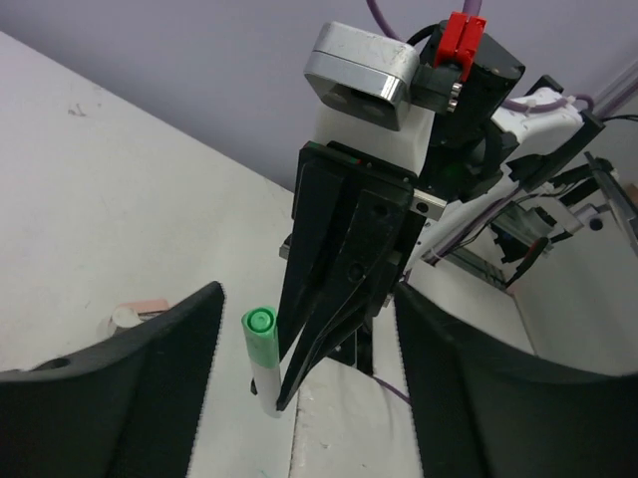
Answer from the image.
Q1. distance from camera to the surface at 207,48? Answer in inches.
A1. 26.3

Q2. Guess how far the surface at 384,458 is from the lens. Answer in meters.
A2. 0.505

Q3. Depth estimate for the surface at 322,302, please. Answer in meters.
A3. 0.196

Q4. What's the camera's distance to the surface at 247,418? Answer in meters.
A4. 0.445

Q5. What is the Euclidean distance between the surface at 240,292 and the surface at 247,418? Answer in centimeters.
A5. 17.6

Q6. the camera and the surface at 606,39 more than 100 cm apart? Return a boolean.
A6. false

